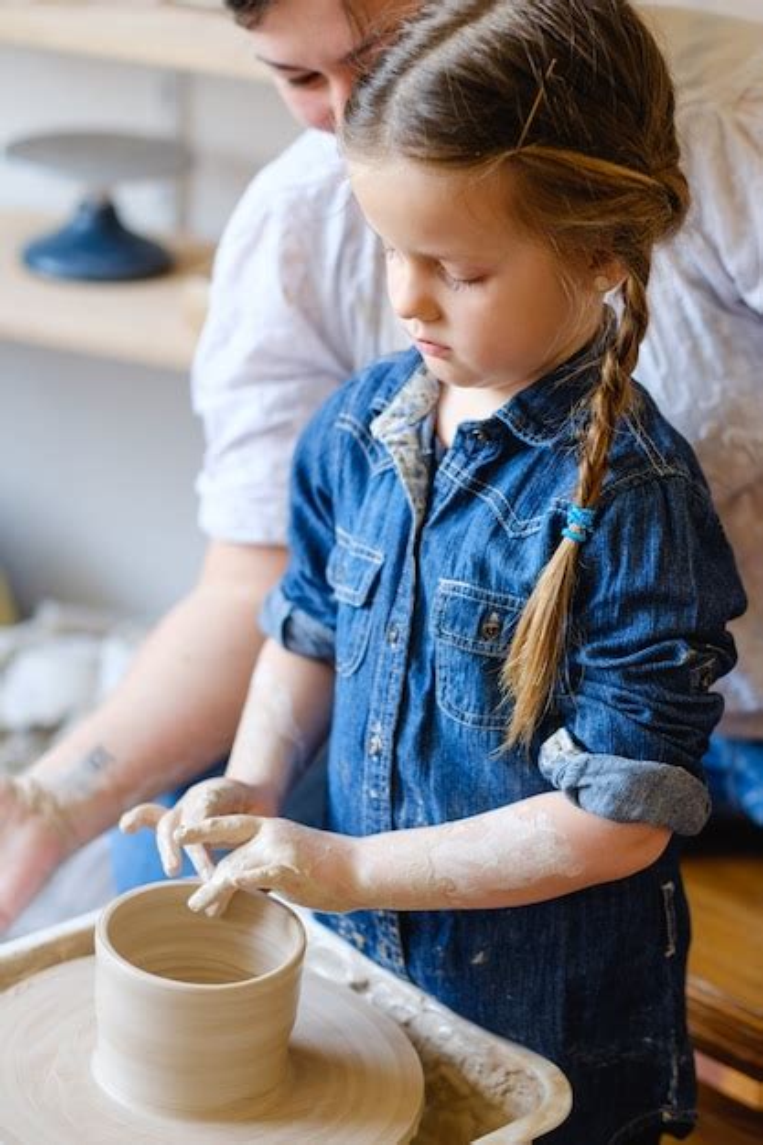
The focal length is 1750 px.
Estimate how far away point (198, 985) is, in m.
1.031
